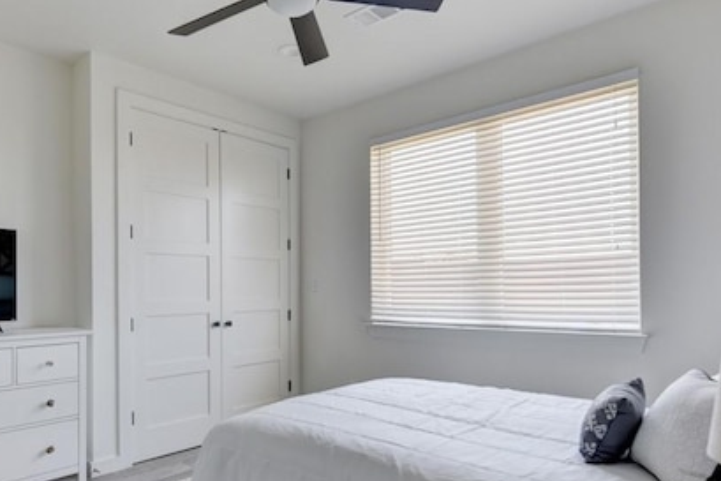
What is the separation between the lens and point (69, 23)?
9.56 feet

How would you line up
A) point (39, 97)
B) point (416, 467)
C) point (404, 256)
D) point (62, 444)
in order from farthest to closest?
point (404, 256) → point (39, 97) → point (62, 444) → point (416, 467)

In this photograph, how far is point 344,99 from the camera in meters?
4.35

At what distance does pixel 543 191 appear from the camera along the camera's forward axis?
3.47 meters

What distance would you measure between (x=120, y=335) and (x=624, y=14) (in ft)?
11.8

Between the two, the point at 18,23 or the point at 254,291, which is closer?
the point at 18,23

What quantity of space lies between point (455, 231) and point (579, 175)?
0.84 metres

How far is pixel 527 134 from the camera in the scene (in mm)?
3564

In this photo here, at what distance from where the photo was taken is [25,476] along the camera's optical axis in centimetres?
252

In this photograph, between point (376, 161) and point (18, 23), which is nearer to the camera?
point (18, 23)

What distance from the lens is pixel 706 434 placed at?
147cm

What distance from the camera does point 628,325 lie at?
3.14 meters

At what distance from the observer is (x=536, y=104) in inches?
139

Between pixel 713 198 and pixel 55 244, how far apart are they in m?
3.83

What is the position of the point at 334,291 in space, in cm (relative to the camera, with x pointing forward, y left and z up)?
(444, 25, -45)

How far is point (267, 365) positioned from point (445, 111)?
8.01 feet

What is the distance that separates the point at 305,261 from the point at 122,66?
2.16 meters

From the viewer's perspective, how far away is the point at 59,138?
334 cm

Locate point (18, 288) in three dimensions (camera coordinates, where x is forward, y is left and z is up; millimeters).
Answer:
(3001, 2177, -297)

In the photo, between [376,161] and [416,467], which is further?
[376,161]

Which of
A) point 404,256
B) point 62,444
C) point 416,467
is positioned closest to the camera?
point 416,467

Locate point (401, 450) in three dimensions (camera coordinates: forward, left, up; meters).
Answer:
(1.71, -0.13, -0.70)

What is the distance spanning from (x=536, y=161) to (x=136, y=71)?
2.71 metres
